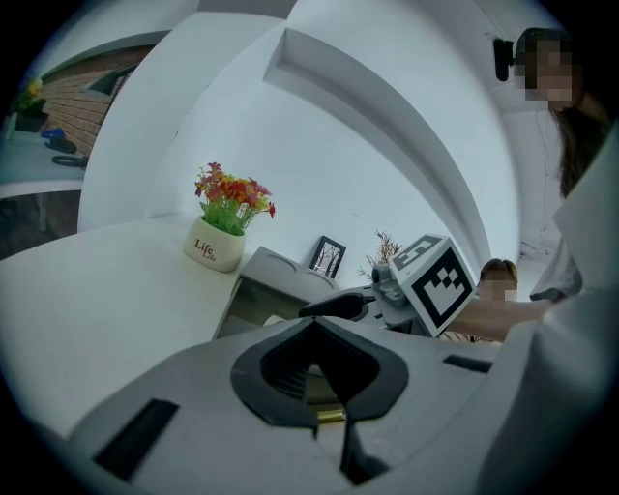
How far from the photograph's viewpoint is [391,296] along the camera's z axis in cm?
12.7

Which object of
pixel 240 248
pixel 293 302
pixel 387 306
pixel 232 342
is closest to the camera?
pixel 232 342

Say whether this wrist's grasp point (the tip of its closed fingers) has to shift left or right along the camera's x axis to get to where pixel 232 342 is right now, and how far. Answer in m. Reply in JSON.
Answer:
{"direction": "left", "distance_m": 0.051}

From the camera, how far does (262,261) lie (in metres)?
0.299

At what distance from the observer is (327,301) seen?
199 mm

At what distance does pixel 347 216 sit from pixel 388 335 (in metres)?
0.534

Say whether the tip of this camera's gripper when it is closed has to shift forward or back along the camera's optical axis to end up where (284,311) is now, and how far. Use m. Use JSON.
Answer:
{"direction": "forward", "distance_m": 0.140}

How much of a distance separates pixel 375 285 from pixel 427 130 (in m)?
0.678

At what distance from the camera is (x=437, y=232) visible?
0.718m

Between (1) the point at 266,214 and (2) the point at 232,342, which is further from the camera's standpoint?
(1) the point at 266,214

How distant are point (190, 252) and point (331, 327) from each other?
0.293 metres

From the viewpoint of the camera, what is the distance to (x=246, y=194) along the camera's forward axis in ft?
0.777

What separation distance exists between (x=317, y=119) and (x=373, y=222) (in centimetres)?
47.3

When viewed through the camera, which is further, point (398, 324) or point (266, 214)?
point (266, 214)

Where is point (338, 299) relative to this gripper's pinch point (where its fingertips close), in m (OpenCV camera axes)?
(0.030, 0.021, 0.087)

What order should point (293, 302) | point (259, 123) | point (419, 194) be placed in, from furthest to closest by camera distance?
1. point (419, 194)
2. point (259, 123)
3. point (293, 302)

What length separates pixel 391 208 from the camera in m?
0.602

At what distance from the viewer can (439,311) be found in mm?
91

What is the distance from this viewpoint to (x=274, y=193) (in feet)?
1.592

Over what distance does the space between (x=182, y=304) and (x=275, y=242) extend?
1.275ft

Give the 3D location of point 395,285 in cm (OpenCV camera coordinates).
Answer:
(8.7, 4.1, 13.6)

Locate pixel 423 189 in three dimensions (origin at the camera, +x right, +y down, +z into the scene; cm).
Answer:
(57.9, -29.7, 61.6)

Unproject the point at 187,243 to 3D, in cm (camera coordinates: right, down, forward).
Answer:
(-24.5, -0.6, 23.9)

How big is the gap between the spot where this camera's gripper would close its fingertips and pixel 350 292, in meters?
0.101

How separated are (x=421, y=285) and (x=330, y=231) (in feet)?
1.563

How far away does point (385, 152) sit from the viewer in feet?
1.730
